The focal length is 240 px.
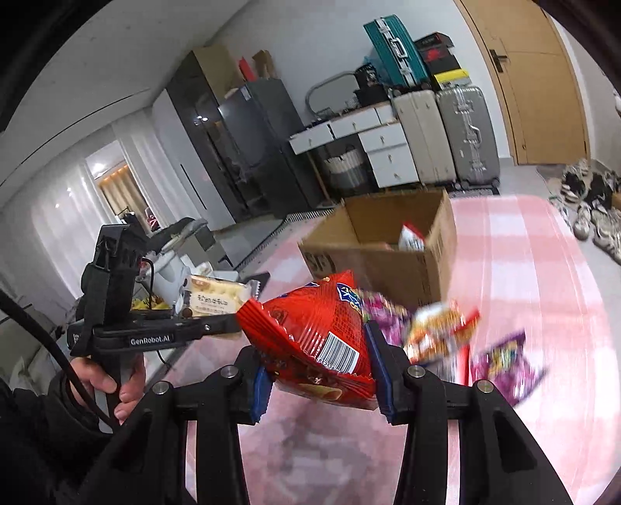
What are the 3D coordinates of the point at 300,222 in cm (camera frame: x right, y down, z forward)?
(-20.1, -45.6, 242.1)

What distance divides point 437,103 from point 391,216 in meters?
1.655

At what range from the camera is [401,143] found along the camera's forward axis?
1.698 m

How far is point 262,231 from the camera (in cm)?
277.0

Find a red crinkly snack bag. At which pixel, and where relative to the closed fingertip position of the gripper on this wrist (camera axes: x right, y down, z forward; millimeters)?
[310,330], offset (-5, -10, -33)

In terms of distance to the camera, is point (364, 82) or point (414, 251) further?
point (364, 82)

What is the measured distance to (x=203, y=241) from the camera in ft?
6.323

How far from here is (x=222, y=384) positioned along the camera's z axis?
7.1 centimetres

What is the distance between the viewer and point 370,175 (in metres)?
2.147

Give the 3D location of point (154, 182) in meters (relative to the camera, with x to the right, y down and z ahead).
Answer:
(-2.705, -1.375, 3.009)

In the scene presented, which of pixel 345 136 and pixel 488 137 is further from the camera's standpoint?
pixel 345 136

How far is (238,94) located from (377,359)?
276.1cm

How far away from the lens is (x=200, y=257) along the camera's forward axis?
5.002 feet

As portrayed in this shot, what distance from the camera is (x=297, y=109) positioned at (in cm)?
229.1

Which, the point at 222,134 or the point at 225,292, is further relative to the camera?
the point at 222,134

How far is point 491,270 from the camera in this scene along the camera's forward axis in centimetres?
30.2

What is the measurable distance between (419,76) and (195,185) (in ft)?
11.080

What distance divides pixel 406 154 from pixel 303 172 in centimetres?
111.3
